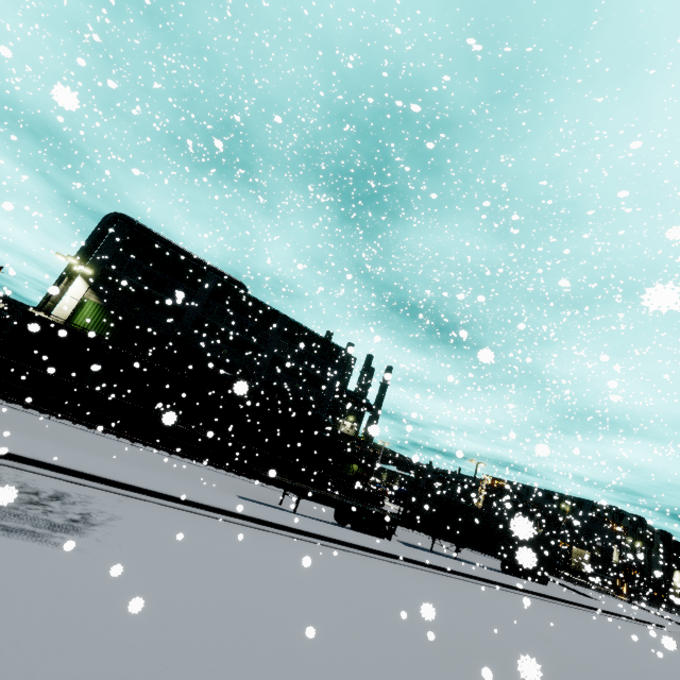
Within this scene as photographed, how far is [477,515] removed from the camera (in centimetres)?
2506

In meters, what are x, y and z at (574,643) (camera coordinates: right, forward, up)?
(9.13, 13.25, -11.82)

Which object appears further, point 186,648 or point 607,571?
point 607,571

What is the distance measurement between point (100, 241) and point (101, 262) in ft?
8.15

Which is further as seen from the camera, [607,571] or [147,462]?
[607,571]

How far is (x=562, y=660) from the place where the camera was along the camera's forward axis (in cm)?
1061

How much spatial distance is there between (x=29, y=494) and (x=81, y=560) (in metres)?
3.34

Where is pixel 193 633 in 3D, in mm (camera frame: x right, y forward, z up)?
(-2217, 5160, -4459)

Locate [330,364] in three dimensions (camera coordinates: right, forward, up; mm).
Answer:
(-1007, 37906, -2784)

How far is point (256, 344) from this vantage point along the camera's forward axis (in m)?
33.8

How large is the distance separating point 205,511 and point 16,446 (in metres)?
6.02

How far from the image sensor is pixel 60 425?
1747cm

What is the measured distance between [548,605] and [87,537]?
80.1 feet

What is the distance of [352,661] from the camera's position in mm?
6059

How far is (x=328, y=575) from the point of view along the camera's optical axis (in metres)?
10.3

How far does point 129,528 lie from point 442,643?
8.16 metres

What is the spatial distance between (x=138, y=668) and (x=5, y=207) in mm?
8463

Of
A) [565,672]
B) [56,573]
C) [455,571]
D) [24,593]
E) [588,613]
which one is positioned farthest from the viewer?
[588,613]

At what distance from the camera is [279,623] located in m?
6.43

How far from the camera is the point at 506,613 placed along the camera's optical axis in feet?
45.6

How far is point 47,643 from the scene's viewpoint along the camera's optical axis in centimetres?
399

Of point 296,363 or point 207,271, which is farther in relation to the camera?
point 296,363

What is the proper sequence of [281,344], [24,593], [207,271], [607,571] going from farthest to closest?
[607,571]
[281,344]
[207,271]
[24,593]
